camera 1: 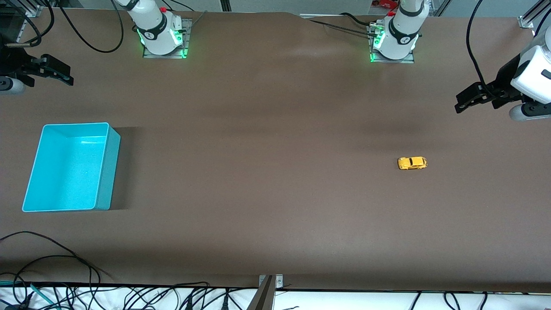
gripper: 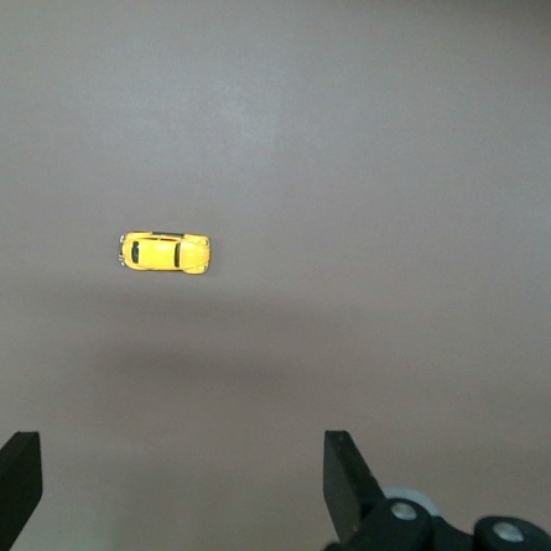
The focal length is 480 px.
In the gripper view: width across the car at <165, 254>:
44 mm
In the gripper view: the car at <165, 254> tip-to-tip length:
107 mm
